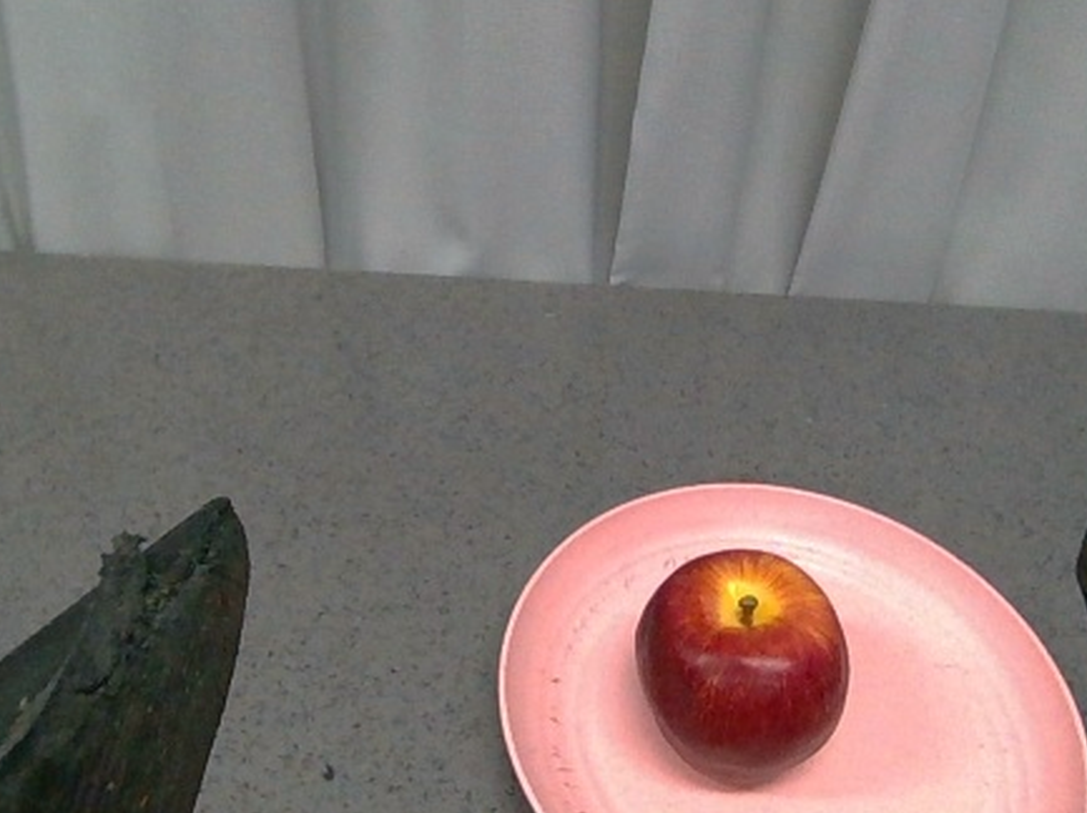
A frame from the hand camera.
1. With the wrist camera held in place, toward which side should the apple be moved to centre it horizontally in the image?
left
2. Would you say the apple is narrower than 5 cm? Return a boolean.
false
